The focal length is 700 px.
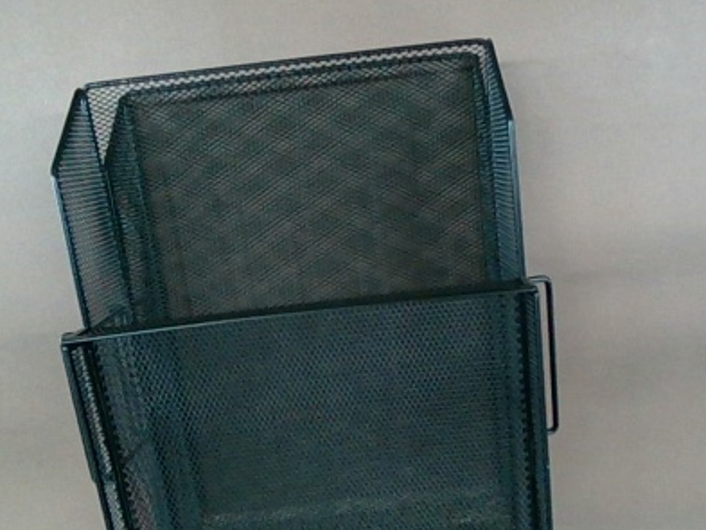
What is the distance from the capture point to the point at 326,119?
0.487 metres

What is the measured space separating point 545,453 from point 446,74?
0.260m

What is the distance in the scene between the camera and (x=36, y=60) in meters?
0.486

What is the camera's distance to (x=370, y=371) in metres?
0.513

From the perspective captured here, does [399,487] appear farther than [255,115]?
Yes

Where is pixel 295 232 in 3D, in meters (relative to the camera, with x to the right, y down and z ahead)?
(-0.041, -0.022, 0.501)

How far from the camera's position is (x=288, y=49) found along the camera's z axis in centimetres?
48.2

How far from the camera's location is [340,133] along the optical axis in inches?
19.23

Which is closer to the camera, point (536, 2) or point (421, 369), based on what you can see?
point (536, 2)

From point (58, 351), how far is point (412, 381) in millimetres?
265

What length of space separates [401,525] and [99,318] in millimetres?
278

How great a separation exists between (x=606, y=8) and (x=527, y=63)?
63 mm

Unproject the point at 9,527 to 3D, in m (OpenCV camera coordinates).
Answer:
(-0.273, 0.209, 0.542)

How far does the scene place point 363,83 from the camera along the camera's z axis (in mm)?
483

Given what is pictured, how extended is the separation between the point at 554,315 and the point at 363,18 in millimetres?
247

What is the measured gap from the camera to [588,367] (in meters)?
0.512

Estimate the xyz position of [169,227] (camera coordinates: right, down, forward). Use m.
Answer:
(-0.130, -0.026, 0.501)

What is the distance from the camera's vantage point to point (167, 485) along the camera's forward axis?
0.476m

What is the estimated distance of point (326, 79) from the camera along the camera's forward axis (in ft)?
1.577

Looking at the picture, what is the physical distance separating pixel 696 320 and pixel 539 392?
0.663 feet
